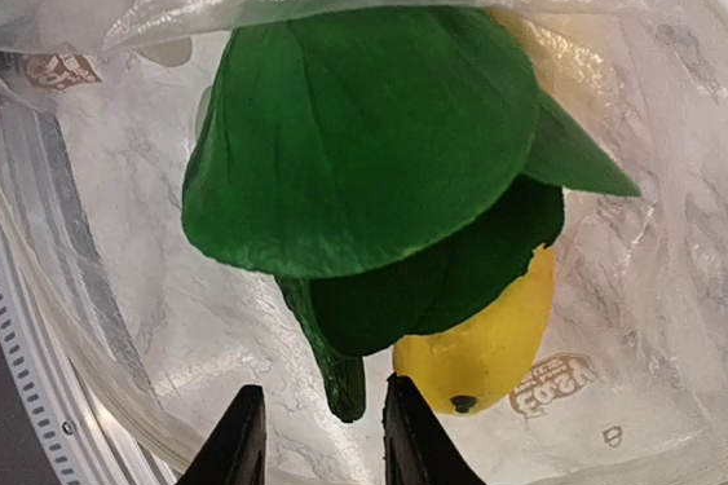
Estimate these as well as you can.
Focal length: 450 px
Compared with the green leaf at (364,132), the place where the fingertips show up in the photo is lower.
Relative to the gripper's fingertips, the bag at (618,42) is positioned 16.8 cm to the right, 6.8 cm up and 14.9 cm forward.
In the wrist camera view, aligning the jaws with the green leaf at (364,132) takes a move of 0.7 cm to the right and 6.2 cm up.
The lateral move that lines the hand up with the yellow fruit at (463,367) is 3.7 cm to the right.
